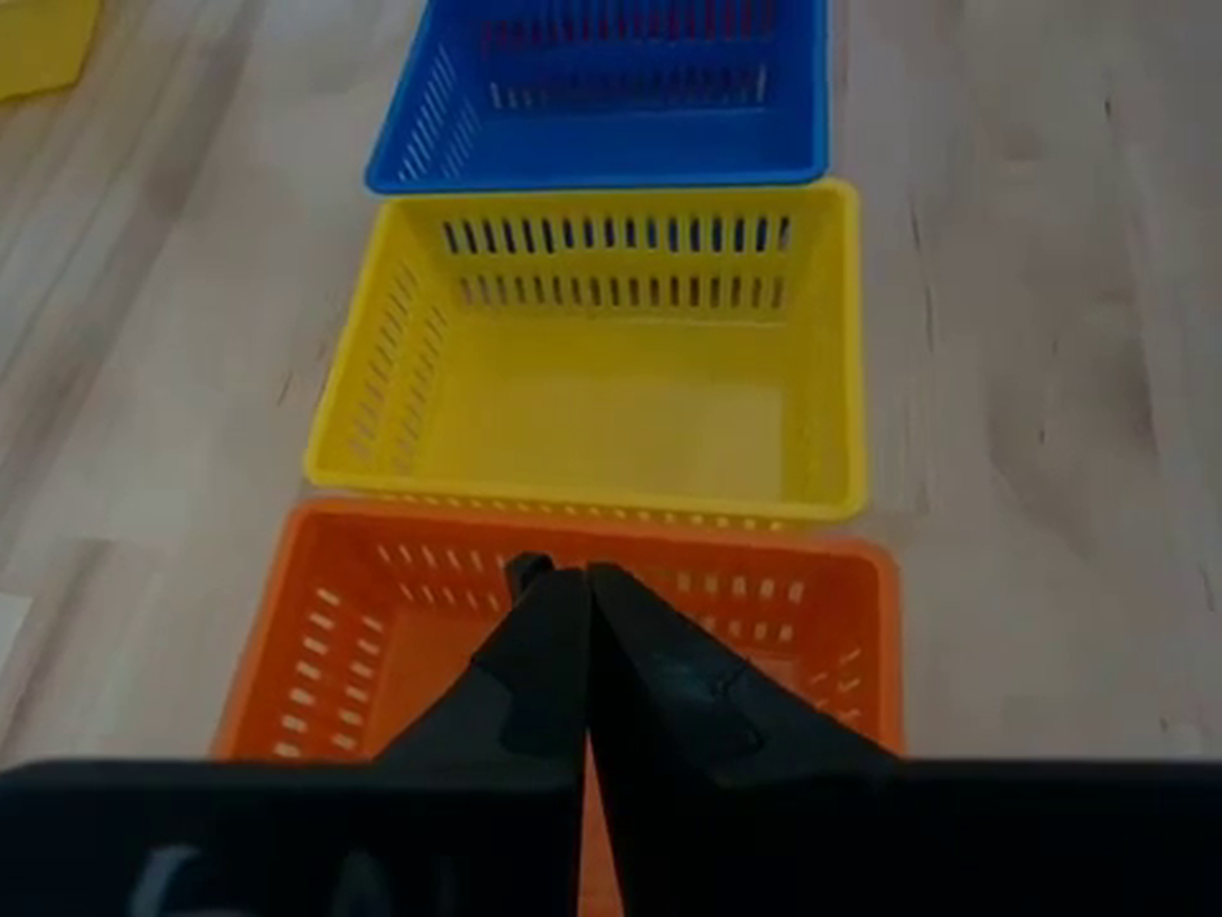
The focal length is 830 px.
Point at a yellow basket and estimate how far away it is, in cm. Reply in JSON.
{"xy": [599, 368], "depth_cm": 30.5}
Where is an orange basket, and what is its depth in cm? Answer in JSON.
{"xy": [385, 602], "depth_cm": 26.3}
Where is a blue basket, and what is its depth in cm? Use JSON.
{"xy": [566, 92], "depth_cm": 35.7}
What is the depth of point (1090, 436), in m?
0.263
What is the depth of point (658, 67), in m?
0.339
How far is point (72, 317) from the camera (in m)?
0.379
